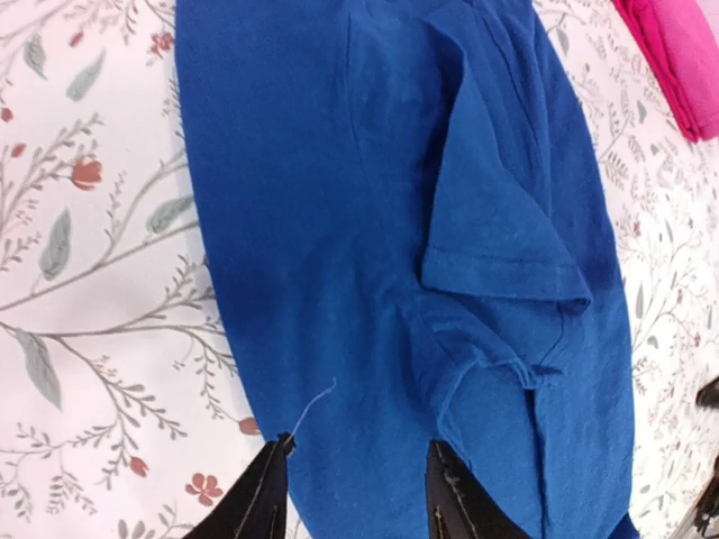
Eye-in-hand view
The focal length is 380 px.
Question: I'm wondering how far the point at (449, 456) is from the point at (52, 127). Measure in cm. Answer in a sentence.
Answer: The vector from the point at (52, 127) to the point at (449, 456) has a length of 20.2 cm.

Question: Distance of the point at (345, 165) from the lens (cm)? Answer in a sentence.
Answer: The depth of the point at (345, 165) is 16.6 cm.

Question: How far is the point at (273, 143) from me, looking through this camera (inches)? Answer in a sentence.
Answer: The camera is separated from the point at (273, 143) by 6.2 in.

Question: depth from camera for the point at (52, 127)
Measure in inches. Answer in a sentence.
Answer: The distance from the camera to the point at (52, 127) is 5.2 in.

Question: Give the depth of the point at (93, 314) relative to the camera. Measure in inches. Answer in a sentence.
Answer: The distance between the lens and the point at (93, 314) is 5.3 in.

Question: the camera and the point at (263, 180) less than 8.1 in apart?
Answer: yes

